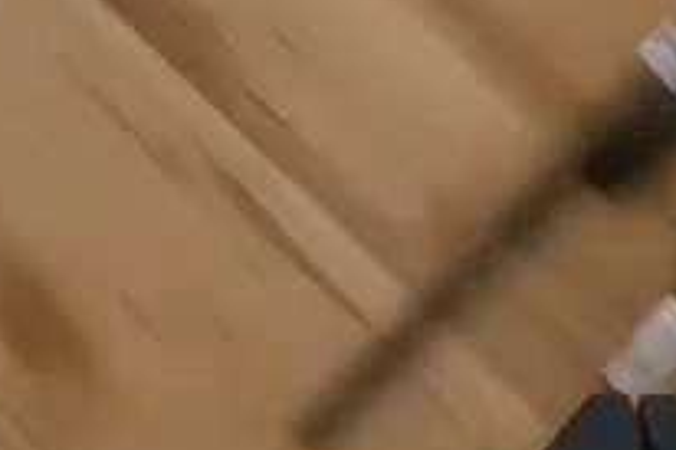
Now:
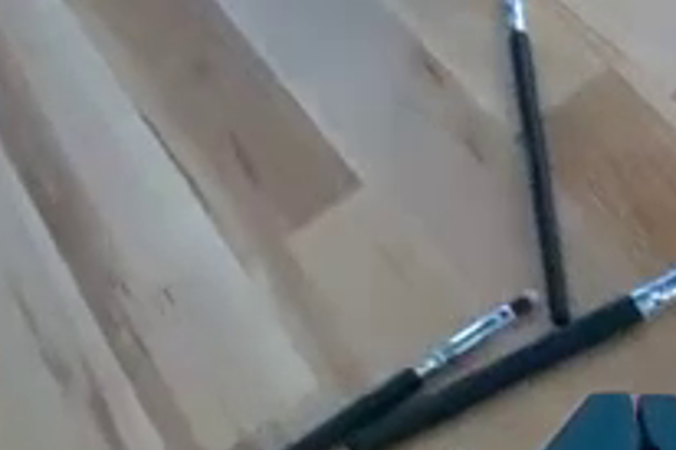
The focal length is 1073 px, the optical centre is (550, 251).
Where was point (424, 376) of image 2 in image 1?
[663, 68]
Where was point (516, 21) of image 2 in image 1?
out of view
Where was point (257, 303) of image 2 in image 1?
[401, 21]
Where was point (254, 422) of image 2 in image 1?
[449, 177]
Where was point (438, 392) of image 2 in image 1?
out of view
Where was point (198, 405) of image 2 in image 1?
[369, 171]
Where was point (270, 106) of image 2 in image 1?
out of view
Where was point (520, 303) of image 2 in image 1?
out of view
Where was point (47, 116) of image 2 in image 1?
out of view
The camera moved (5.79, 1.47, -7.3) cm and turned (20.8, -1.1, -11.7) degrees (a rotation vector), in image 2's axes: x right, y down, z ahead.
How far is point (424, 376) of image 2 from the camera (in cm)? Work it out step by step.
Same point in image 1: (663, 68)
Lens distortion: small
Corrected for the turn = (663, 68) rotated by (-20.8, 1.1, 11.7) degrees = (680, 489)
Parallax in x = 680 - 424 = 256 px
Pixels from centre = 680 - 550 = 130 px
Depth = (focal length * move right - pixels from centre * move ahead) / parallax = (1073 * 5.79 - 130 * (-7.3)) / 256 = (6212.67 - (-949)) / 256 = 7161.67 / 256 = 28.0 cm
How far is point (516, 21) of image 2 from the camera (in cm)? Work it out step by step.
Same point in image 1: out of view, so can't triangulate
Depth by eye: about 33.9 cm
